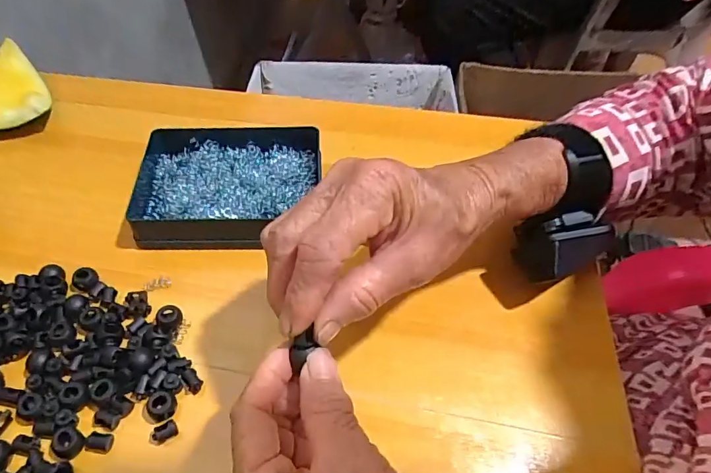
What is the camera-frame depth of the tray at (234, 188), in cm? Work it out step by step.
Opposite edges: (134, 184), (320, 180)
Actual size parallel to the image plane ~ 15.4 cm
Size in the image = sqrt((320 - 134)**2 + (184 - 180)**2) = 186 px
Focal length ~ 450 px
Depth = focal length * actual size / size in the image = 450 * 15.4 / 186 = 37.3 cm
